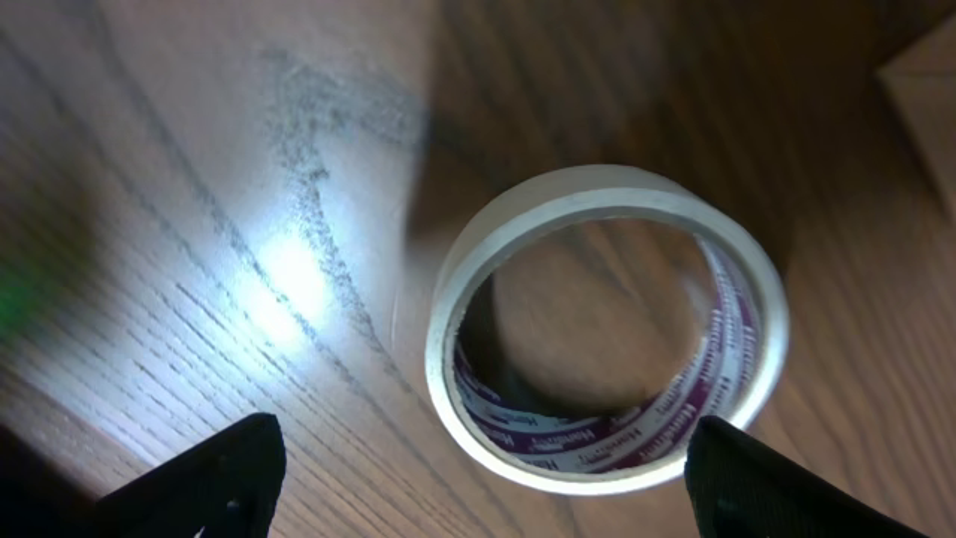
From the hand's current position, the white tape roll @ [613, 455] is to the right.
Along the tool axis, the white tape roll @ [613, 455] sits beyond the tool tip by 33 mm.
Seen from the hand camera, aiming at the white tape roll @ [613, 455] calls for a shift down.
